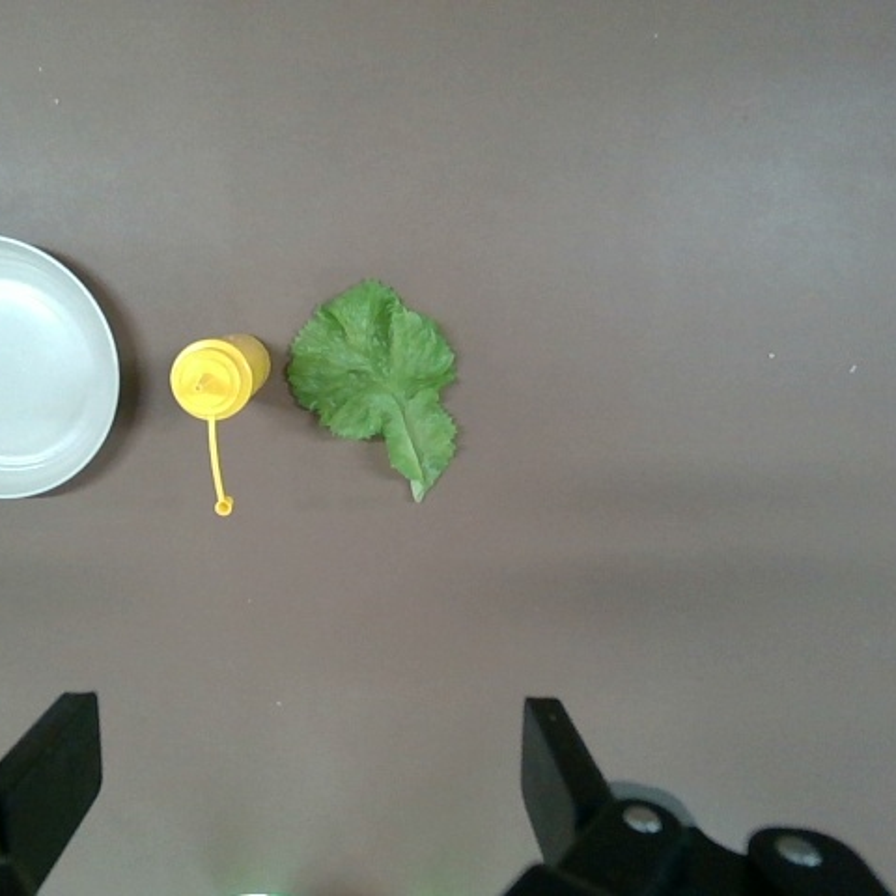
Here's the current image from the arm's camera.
### Turn the photo upside down with a half-turn. Is the leaf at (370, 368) then to the left or right of the yellow squeeze bottle at (217, 374)?
Options: left | right
left

### If a robot mixed up left and right and fetched what it thought was the left one of the yellow squeeze bottle at (217, 374) and the leaf in this image, which would it bring, the yellow squeeze bottle at (217, 374) or the leaf?
Options: the yellow squeeze bottle | the leaf
the leaf

